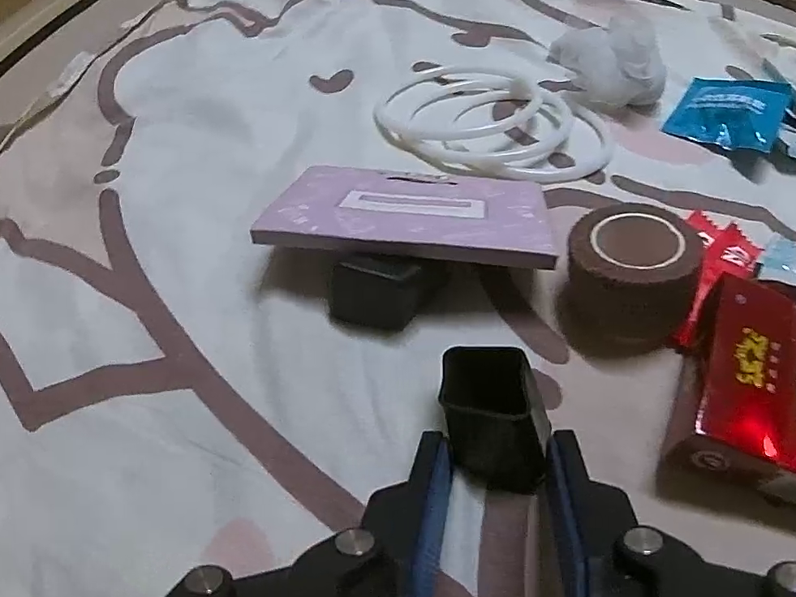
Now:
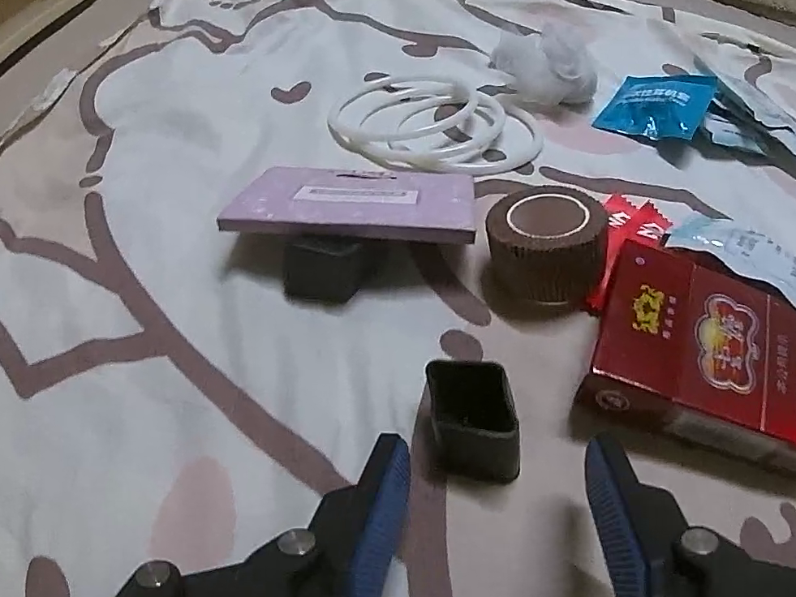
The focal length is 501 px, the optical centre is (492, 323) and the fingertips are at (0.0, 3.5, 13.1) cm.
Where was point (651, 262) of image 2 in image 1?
[751, 301]
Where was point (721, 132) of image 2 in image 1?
[795, 144]
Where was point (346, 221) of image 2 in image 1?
[405, 239]
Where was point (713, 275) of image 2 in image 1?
out of view
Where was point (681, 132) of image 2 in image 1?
[759, 144]
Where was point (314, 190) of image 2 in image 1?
[364, 196]
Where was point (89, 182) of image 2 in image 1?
[105, 178]
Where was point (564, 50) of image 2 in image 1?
[634, 48]
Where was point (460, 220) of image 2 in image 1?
[539, 241]
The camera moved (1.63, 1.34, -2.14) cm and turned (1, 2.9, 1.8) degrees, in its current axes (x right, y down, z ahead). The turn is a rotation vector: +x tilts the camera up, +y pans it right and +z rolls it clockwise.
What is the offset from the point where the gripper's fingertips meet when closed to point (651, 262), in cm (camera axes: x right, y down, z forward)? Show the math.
In image 1: (751, 301)
Lens distortion: too large to triangulate
Depth ~ 15.6 cm
Right of the camera ~ 5.2 cm
Down from the camera ~ -2.0 cm
Offset = (right, down, depth) - fingertips = (5.2, -2.0, 15.6) - (0.0, 3.5, 13.1) = (5.2, -5.5, 2.5) cm
Between the fingers? no
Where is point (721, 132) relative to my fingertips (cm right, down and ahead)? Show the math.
In image 1: (795, 144)
Lens distortion: too large to triangulate
Depth ~ 25.4 cm
Right of the camera ~ 13.4 cm
Down from the camera ~ -11.1 cm
Offset = (right, down, depth) - fingertips = (13.4, -11.1, 25.4) - (0.0, 3.5, 13.1) = (13.4, -14.6, 12.3) cm
Between the fingers? no
